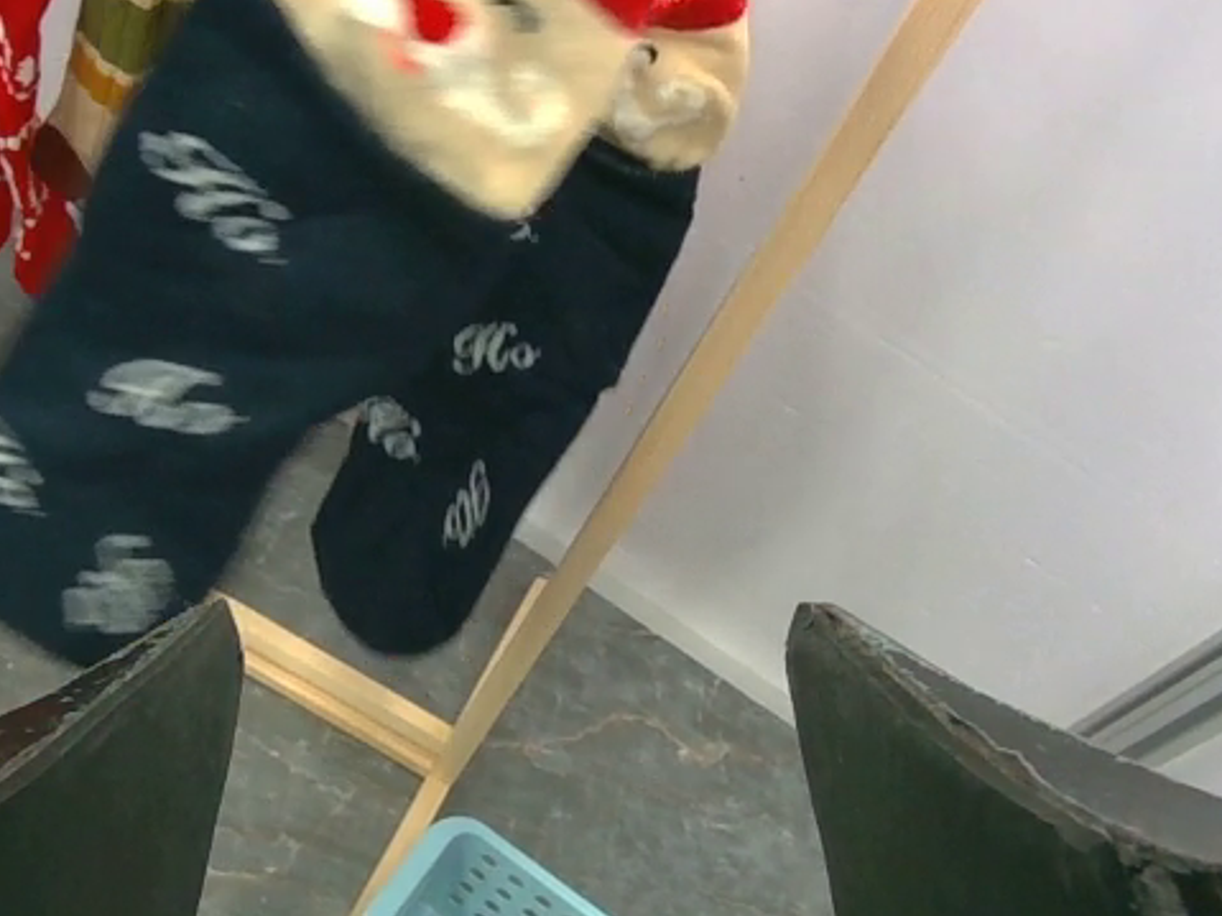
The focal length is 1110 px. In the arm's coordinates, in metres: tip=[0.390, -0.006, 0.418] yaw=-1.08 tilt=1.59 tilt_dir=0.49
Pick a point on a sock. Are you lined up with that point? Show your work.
Sock: pixel (460, 440)
Where the gripper would land if lowered vertically: below the image
Gap right in the image: about 0.025 m
Gap up in the image: about 0.150 m
Image right, in the arm's axes = (cos(yaw), sin(yaw)) = (cos(-1.08), sin(-1.08)) = (0.471, -0.882)
Image up, in the arm's axes = (-sin(yaw), cos(yaw)) = (0.882, 0.471)
Move = gap right * image right + gap up * image up = 0.025 * (0.471, -0.882) + 0.150 * (0.882, 0.471) = (0.144, 0.049) m
Goal = tip + move = (0.390, -0.006) + (0.144, 0.049) = (0.534, 0.043) m
Distance to move = sqrt(0.144^2 + 0.049^2) = 0.152 m
Lined up (within 0.02 m)? 0.152 >= 0.02, so no
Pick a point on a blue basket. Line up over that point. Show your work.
Blue basket: pixel (473, 899)
Where the gripper would land if lowered vertically: below the image
Gap right in the image: about 0.112 m
Gap up in the image: about 0.105 m
Image right, in the arm's axes = (cos(yaw), sin(yaw)) = (cos(-1.08), sin(-1.08)) = (0.471, -0.882)
Image up, in the arm's axes = (-sin(yaw), cos(yaw)) = (0.882, 0.471)
Move = gap right * image right + gap up * image up = 0.112 * (0.471, -0.882) + 0.105 * (0.882, 0.471) = (0.145, -0.049) m
Goal = tip + move = (0.390, -0.006) + (0.145, -0.049) = (0.535, -0.055) m
Distance to move = sqrt(0.145^2 + (-0.049)^2) = 0.153 m
Lined up before moving (within 0.02 m)? 0.153 >= 0.02, so no
